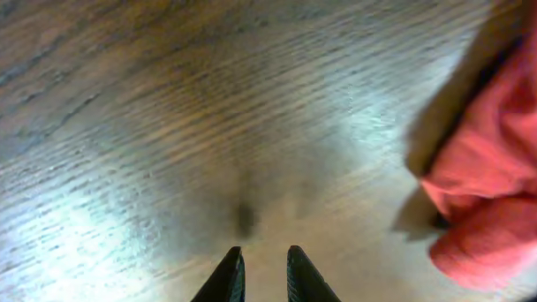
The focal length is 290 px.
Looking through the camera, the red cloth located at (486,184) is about 102mm away.
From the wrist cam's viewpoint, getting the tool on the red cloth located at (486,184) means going up.
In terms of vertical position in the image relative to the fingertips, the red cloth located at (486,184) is further up.
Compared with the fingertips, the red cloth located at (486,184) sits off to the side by 79mm to the right.
